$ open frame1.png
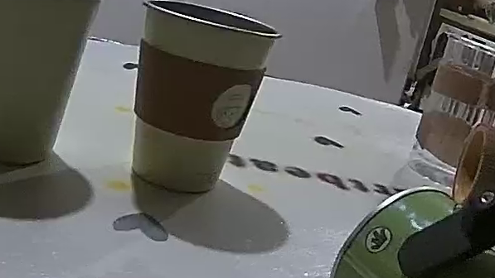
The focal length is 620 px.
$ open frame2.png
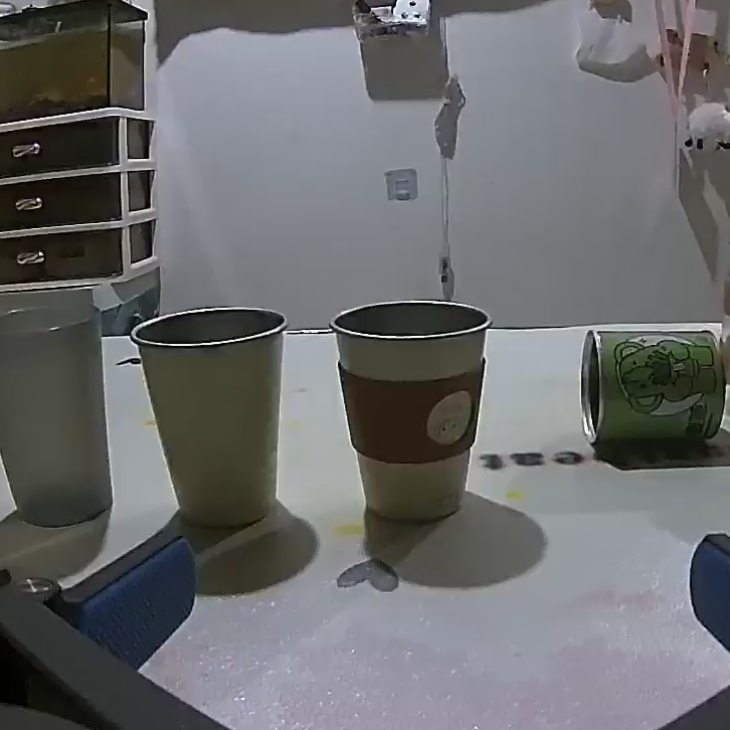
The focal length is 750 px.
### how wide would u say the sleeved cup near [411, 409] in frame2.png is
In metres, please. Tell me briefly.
Looks like 0.067 meters.

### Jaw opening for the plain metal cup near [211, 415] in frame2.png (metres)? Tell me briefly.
The plain metal cup near [211, 415] in frame2.png: about 0.064 meters.

